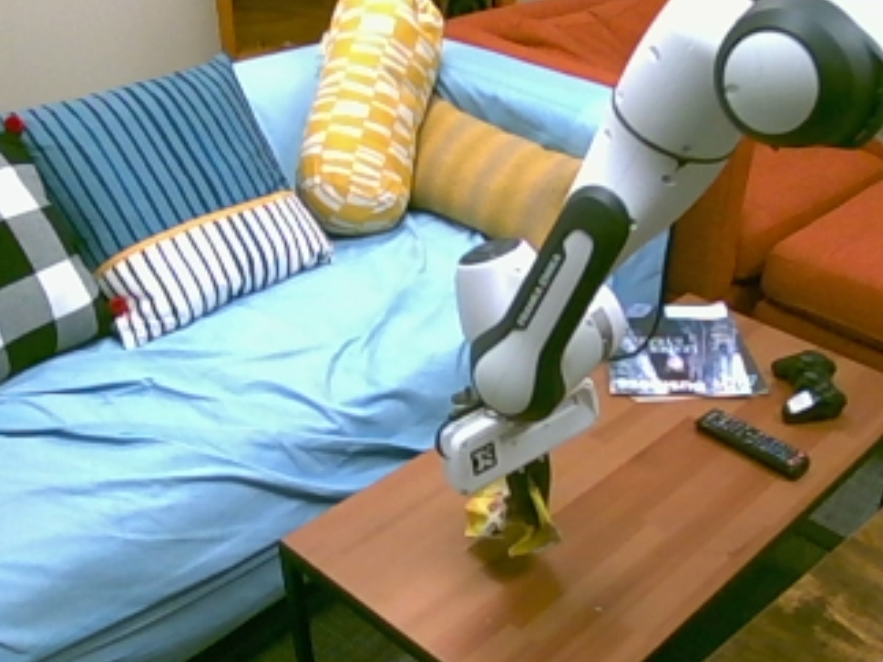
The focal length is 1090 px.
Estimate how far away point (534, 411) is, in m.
1.008
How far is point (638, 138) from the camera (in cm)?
87.5
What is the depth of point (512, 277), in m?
1.076
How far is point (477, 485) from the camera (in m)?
1.176
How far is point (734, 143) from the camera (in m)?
0.878
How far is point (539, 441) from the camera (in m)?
1.209
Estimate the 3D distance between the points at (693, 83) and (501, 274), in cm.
30.5
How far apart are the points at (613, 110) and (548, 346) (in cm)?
20.9
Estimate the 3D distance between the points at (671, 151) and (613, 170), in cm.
5.0
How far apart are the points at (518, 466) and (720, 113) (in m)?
0.485
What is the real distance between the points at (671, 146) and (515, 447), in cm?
42.4
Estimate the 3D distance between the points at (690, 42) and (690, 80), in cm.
2.8
